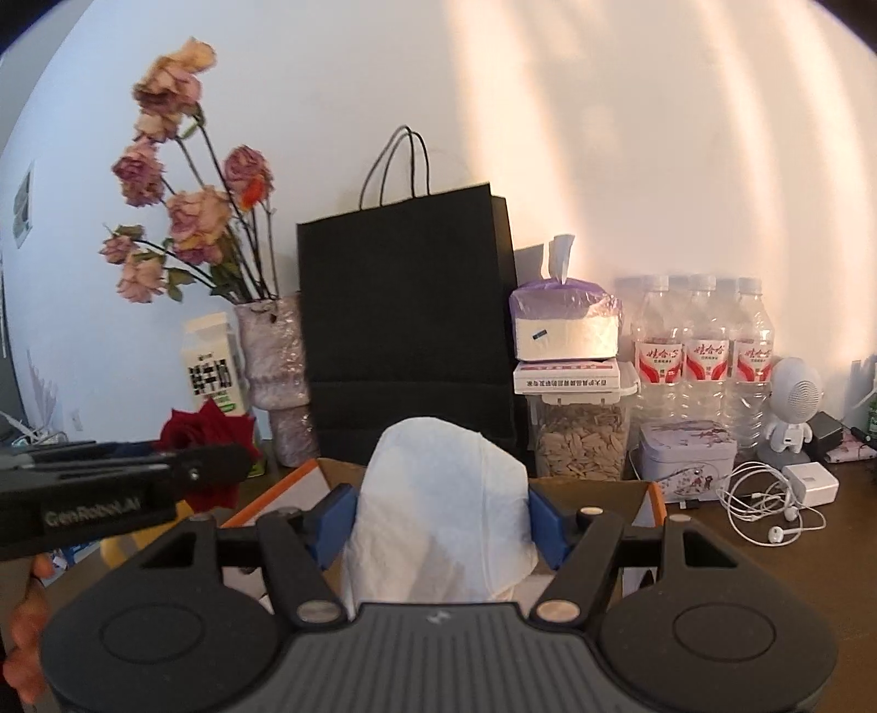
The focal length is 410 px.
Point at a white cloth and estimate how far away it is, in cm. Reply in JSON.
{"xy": [443, 516], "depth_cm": 12.1}
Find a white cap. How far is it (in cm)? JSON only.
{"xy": [750, 286], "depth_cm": 36.8}
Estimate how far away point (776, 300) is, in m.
0.380
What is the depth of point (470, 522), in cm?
12.0
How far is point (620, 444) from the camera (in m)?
0.391
